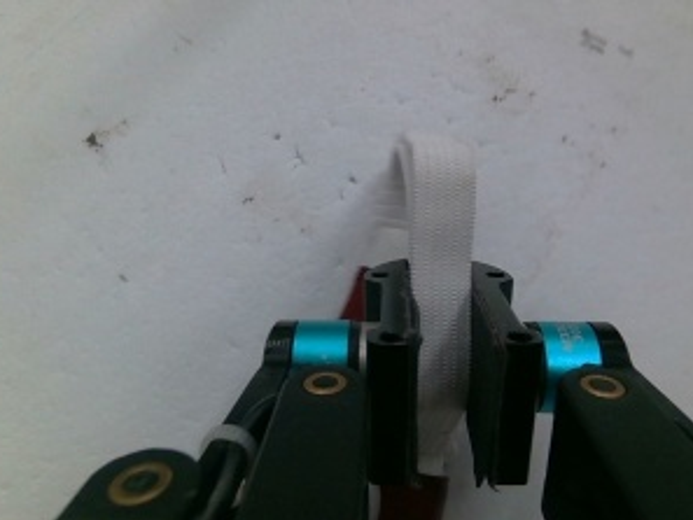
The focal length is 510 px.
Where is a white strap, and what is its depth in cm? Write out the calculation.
Pixel: (437, 157)
Edge pixels: (434, 137), (454, 430)
Apparent size = √((454 − 434)² + (430 − 137)²) = 294 px
Physical size ≈ 5.4 cm
Distance from the camera = focal length × physical size ÷ apparent size = 510 × 5.4 ÷ 294 = 9.4 cm
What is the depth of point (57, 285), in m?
0.130
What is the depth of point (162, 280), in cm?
12.9
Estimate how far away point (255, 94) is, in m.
0.146
